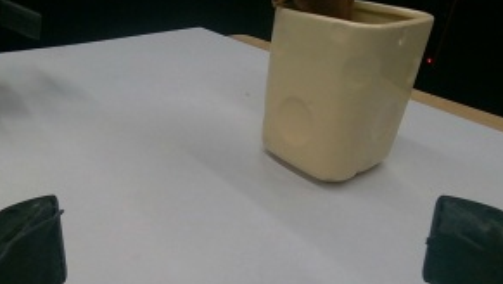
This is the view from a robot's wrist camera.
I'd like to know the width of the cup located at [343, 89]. It measures about 9.6cm.
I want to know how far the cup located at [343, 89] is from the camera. It's roughly 22.2cm from the lens.
